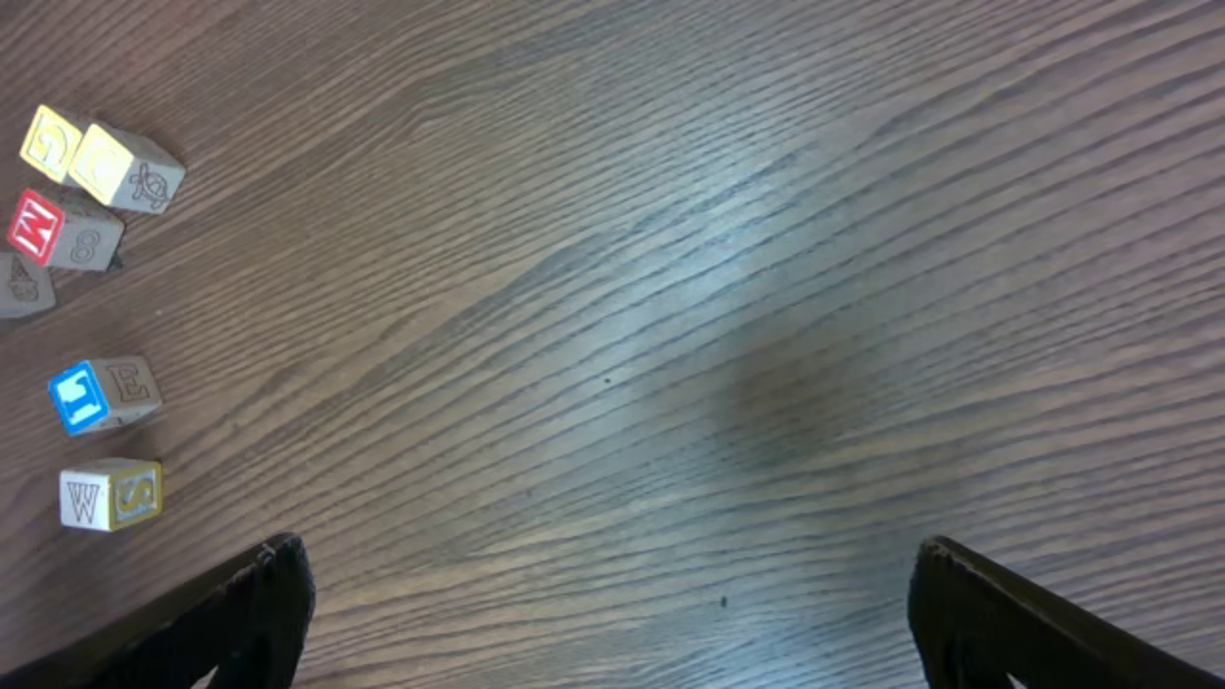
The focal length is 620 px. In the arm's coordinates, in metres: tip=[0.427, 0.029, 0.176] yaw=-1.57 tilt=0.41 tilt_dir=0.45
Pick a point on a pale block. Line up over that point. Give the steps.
Pale block: pixel (125, 171)
Spot straight below the gripper: (687, 397)
Gap right in the picture: about -0.271 m
Gap up in the picture: about 0.105 m
Picture right, in the arm's axes = (cos(yaw), sin(yaw)) = (cos(-1.57), sin(-1.57)) = (0.001, -1.000)
Picture up, in the arm's axes = (-sin(yaw), cos(yaw)) = (1.000, 0.001)
Move = gap right * picture right + gap up * picture up = -0.271 * (0.001, -1.000) + 0.105 * (1.000, 0.001) = (0.105, 0.271) m
Target = tip + move = (0.427, 0.029) + (0.105, 0.271) = (0.532, 0.300) m
Distance to move = sqrt(0.105^2 + 0.271^2) = 0.291 m
Lined up to begin with (within 0.02 m)? 0.291 >= 0.02, so no
